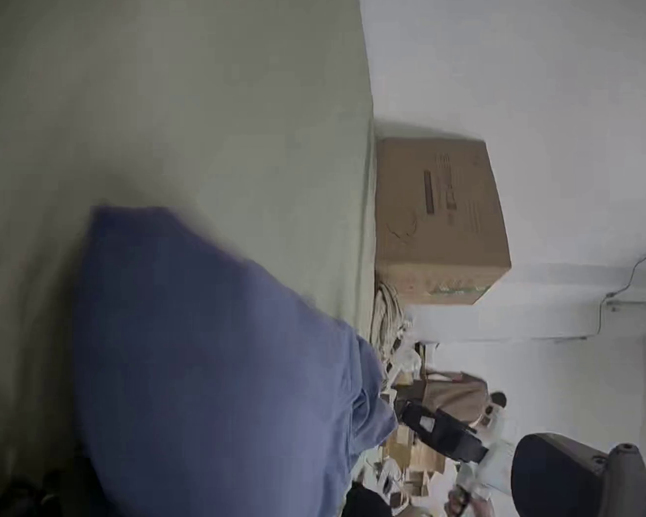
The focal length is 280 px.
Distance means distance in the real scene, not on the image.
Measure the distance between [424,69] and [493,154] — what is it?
55.2 cm

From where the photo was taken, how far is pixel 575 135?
80.9 cm

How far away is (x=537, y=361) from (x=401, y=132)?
12.258 ft

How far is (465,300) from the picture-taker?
47.46 inches

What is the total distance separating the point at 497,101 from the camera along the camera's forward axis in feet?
2.737

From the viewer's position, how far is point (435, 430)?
27.6 centimetres

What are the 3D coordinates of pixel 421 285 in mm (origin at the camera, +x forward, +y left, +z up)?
(1062, -388, -102)

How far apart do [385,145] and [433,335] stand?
2.974 m

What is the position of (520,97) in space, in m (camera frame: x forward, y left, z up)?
(0.775, -0.700, 0.645)

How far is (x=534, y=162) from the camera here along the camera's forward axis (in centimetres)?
104.7

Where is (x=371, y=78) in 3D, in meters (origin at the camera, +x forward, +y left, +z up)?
(0.874, -0.151, 0.651)

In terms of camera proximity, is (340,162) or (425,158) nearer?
(340,162)

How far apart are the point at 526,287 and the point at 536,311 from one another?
1014mm

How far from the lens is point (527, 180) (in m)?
1.165

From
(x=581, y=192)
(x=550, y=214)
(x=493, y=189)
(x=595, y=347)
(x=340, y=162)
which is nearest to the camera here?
(x=340, y=162)

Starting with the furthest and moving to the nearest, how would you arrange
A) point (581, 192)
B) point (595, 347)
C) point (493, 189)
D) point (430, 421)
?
1. point (595, 347)
2. point (581, 192)
3. point (493, 189)
4. point (430, 421)

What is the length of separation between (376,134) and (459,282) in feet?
2.336

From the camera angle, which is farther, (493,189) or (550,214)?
(550,214)

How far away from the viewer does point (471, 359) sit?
3281 millimetres

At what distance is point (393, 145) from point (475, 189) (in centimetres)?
38.7

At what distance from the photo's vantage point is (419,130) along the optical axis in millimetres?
1081

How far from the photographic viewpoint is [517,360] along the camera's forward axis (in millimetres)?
3042
